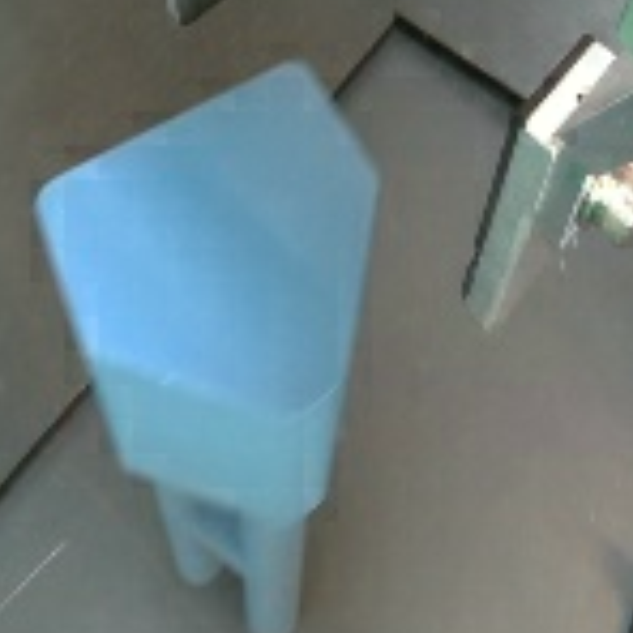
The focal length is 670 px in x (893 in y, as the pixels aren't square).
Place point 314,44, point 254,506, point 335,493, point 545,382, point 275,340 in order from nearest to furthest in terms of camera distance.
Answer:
1. point 275,340
2. point 254,506
3. point 335,493
4. point 545,382
5. point 314,44

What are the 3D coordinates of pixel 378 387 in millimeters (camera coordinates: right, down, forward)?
(26, 22, 290)

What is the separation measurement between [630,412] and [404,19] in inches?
7.86

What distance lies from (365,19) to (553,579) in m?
0.23

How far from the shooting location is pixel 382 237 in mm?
322

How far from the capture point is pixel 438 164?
343 mm

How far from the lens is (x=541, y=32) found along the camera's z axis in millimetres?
348

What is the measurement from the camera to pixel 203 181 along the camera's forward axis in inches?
5.33

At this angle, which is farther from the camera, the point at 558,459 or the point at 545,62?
the point at 545,62

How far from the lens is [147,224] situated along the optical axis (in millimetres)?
130

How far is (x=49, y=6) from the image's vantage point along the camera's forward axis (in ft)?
0.83

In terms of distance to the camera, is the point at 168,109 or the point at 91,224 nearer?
the point at 91,224

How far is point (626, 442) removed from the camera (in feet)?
0.94

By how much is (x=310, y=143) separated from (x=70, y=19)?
16.5 centimetres

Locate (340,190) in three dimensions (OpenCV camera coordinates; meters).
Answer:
(0.005, -0.019, 0.136)

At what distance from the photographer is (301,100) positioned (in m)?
0.15

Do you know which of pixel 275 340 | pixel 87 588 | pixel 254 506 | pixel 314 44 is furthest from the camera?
pixel 314 44

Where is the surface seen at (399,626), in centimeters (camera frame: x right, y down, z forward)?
(3.0, 8.4, 25.1)

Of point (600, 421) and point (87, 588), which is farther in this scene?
point (600, 421)

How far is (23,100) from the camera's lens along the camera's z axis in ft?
0.82

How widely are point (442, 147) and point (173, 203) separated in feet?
0.79

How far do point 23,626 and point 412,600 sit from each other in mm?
141

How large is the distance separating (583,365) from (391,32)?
7.00 inches
